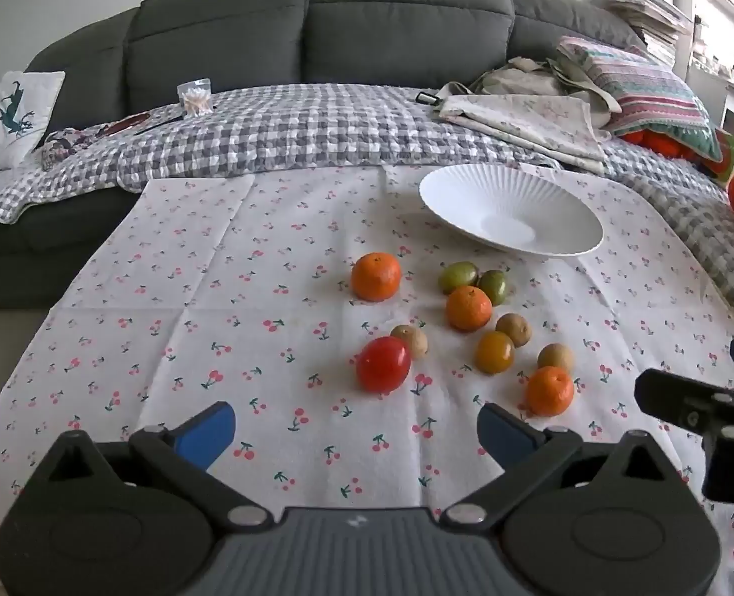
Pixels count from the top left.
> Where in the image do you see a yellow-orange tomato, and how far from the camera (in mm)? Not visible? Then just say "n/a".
column 495, row 351, 250 mm
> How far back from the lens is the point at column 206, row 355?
273 mm
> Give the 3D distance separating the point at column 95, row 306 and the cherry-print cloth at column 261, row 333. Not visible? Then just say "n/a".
201 mm
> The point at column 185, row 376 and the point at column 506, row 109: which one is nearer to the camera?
The point at column 185, row 376
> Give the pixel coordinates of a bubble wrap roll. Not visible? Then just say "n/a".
n/a
